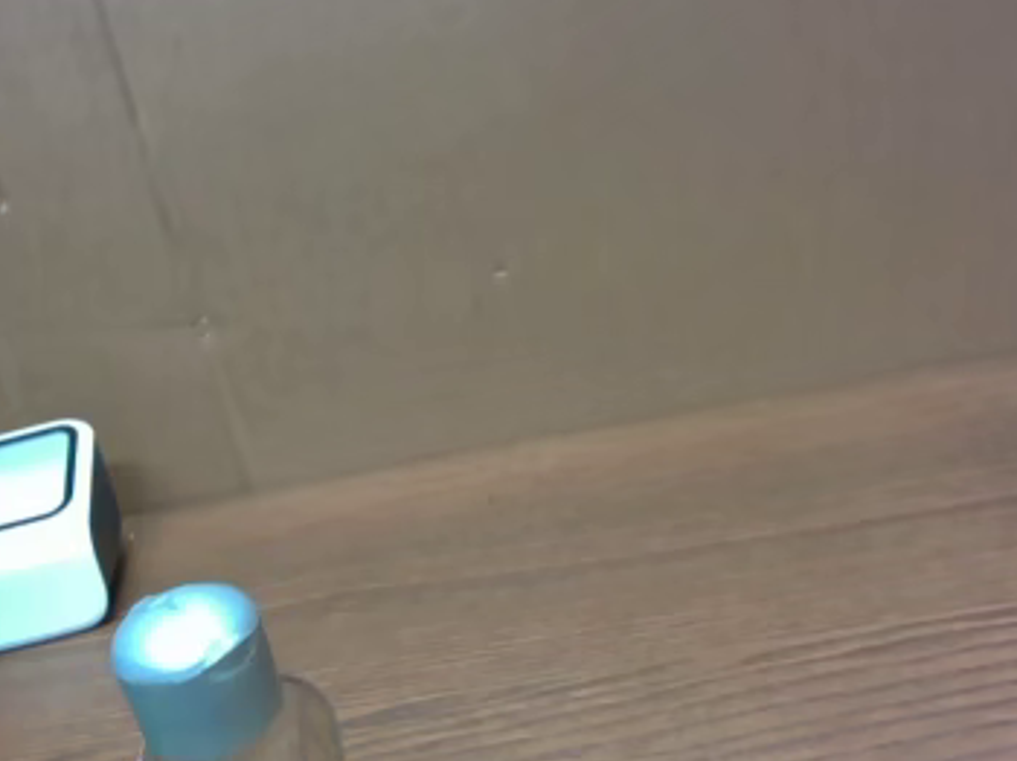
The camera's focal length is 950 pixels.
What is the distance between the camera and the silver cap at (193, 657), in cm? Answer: Around 18.3 cm.
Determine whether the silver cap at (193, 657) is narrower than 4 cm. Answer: Yep.
